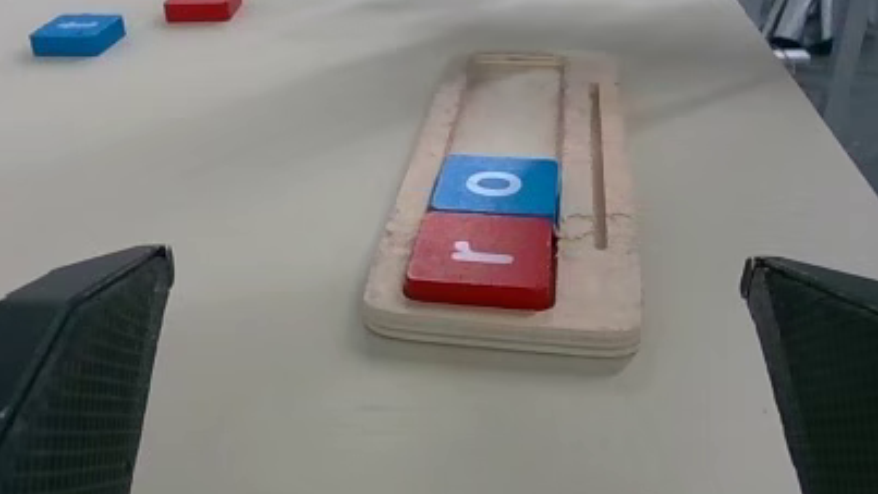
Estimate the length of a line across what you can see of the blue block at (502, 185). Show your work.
True size ≈ 3.0 cm
Edge pixels: (437, 181), (559, 189)
Apparent size = √((559 − 437)² + (189 − 181)²) = 122 px
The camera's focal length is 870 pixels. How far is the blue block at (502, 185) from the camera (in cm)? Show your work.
Depth = focal length × true size ÷ apparent size = 870 × 3.0 ÷ 122 = 21.4 cm
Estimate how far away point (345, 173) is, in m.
0.262
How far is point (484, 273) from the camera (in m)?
0.179
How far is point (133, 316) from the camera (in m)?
0.089
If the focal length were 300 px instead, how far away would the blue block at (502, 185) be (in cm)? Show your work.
Depth = focal length × true size ÷ apparent size = 300 × 3.0 ÷ 122 = 7.4 cm
